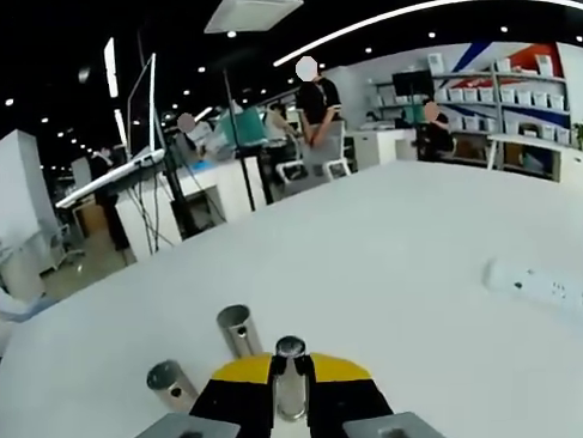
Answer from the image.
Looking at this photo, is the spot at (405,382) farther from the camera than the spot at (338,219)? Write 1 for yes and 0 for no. 0
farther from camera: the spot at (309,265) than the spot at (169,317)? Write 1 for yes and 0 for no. 1
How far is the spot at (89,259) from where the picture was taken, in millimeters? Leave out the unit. 2780
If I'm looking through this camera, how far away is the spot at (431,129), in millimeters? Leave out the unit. 3191
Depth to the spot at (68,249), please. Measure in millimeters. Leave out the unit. 2946
